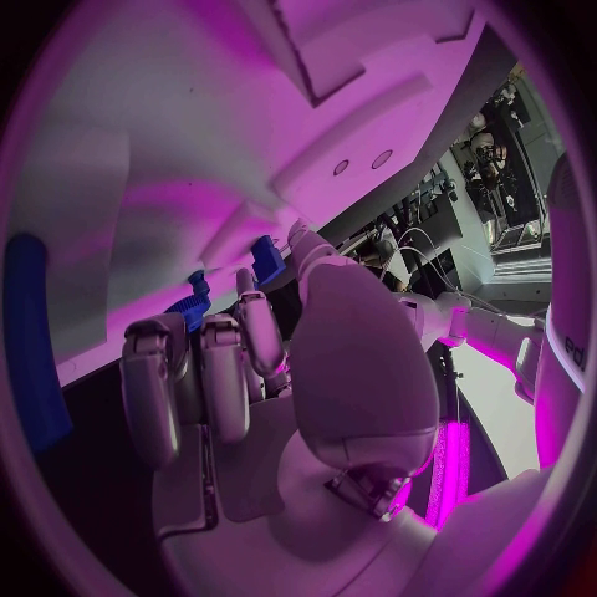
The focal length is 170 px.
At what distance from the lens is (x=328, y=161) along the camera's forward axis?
0.084m

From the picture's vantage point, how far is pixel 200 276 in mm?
126

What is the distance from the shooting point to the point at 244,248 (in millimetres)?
125

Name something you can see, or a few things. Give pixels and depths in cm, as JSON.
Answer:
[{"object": "gear", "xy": [189, 302], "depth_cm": 14.9}]

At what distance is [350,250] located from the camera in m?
1.502

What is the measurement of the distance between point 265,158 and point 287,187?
0.87 inches

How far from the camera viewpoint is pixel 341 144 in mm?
75

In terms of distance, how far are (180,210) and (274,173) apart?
51 mm

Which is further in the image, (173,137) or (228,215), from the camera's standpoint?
(228,215)

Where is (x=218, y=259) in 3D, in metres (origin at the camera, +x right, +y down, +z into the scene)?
(-0.054, -0.022, 0.111)

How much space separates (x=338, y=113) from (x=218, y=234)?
0.292ft

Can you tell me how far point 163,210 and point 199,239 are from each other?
3.6 centimetres

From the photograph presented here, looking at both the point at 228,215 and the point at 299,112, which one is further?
the point at 228,215

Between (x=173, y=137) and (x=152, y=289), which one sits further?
(x=152, y=289)

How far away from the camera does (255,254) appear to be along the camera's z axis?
5.11 inches

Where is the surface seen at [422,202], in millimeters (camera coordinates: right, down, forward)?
(1010, -606, 1019)

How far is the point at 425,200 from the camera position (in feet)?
3.296

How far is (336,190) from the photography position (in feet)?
0.421
